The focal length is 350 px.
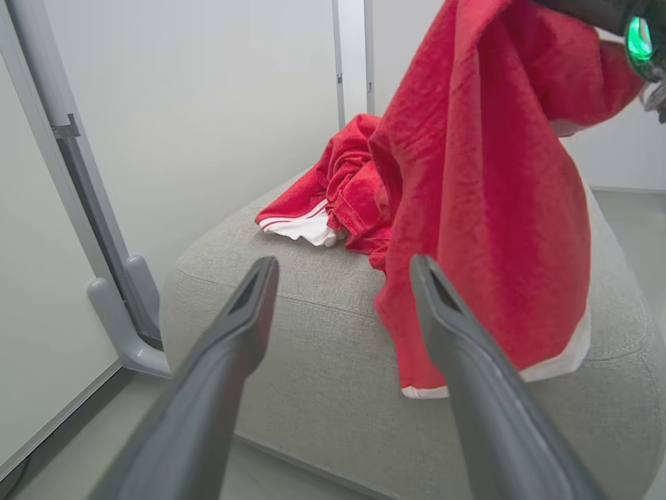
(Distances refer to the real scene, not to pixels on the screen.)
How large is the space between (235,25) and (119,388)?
83.8cm

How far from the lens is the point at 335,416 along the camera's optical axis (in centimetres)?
35.1

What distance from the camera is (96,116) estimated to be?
0.566 m

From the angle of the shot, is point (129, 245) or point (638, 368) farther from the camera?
point (129, 245)

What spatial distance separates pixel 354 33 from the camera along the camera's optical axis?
1301 mm

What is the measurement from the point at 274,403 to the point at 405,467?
15.1 centimetres

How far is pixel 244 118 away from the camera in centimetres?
89.7

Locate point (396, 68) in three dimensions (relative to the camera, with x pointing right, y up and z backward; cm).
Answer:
(24.6, 69.7, -129.6)

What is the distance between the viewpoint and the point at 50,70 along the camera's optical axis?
498 mm

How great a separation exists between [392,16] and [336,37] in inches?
8.98

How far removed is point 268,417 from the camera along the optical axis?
408mm

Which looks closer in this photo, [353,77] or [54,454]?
[54,454]

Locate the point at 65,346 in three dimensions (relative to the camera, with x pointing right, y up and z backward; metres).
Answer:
(-0.427, -0.155, -0.571)

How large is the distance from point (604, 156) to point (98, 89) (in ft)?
4.718

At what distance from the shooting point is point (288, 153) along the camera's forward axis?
112.5 centimetres

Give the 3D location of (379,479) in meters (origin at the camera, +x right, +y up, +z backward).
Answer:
(0.049, -0.241, -0.365)

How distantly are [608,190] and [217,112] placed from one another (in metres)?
1.369

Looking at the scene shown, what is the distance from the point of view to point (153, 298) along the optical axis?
0.709 metres

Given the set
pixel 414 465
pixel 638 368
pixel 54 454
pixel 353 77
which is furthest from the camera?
pixel 353 77

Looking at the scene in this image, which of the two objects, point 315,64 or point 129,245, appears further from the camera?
point 315,64

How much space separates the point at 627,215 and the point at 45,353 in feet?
5.103

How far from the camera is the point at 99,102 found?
22.37 inches

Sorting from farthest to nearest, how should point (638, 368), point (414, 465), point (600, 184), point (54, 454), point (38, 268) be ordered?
1. point (600, 184)
2. point (54, 454)
3. point (38, 268)
4. point (414, 465)
5. point (638, 368)
